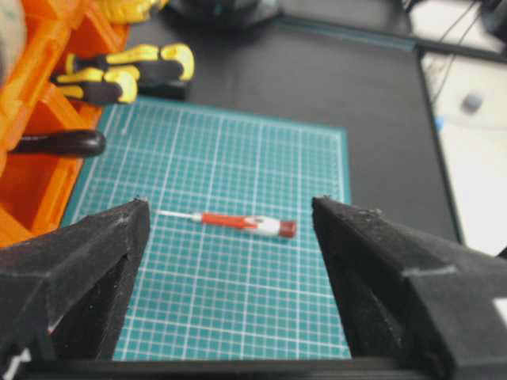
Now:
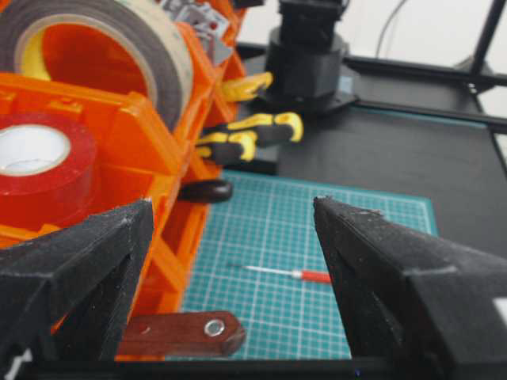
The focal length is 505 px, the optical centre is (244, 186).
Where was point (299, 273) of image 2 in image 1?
[200, 216]
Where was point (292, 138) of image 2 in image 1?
[182, 75]
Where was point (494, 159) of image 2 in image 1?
[417, 86]
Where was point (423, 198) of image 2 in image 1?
[338, 129]
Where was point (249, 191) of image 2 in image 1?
[153, 121]
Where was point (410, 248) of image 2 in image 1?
on the gripper
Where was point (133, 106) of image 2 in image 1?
out of view
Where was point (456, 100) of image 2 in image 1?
[387, 18]
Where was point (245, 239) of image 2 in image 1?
[145, 177]
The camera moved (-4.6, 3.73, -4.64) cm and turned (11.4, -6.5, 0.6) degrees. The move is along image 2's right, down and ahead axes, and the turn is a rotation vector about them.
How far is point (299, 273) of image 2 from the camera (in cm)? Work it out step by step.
Match in image 1: (200, 216)
Lens distortion: small
Without the rotation = (200, 216) rotated by (-11.4, 6.5, -0.6) degrees = (258, 319)
Parallax in y = 319 - 273 = 46 px
Pixels from centre = 319 - 186 = 133 px
Depth = (focal length * move down - pixels from centre * move ahead) / parallax = (505 * 3.73 - 133 * (-4.64)) / 46 = (1883.65 - (-617.12)) / 46 = 2500.77 / 46 = 54.4 cm
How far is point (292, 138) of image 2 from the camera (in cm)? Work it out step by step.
Match in image 1: (182, 75)
Lens distortion: small
Without the rotation = (182, 75) rotated by (-11.4, 6.5, -0.6) degrees = (240, 178)
Parallax in x = 240 - 292 = -52 px
Pixels from centre = 240 - 244 = -4 px
Depth = (focal length * move right - pixels from centre * move ahead) / parallax = (505 * (-4.6) - (-4) * (-4.64)) / (-52) = (-2323 - 18.56) / (-52) = -2341.56 / (-52) = 45.0 cm
